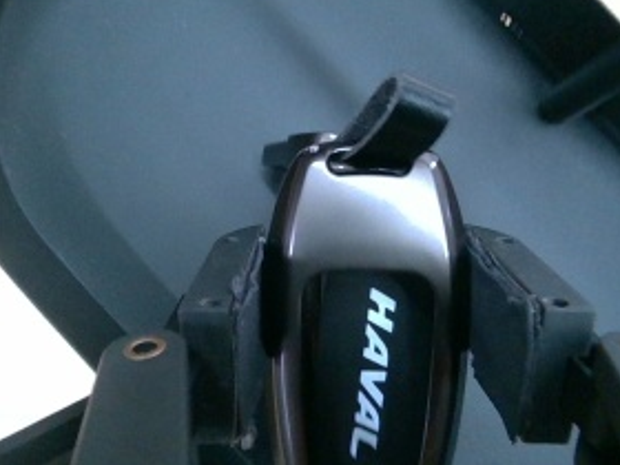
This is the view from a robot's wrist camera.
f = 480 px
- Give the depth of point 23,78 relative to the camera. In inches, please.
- roughly 5.9 inches
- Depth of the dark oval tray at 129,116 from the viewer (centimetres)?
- roughly 14.9 centimetres
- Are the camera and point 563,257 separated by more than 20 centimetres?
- nope
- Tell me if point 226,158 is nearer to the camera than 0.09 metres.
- nope
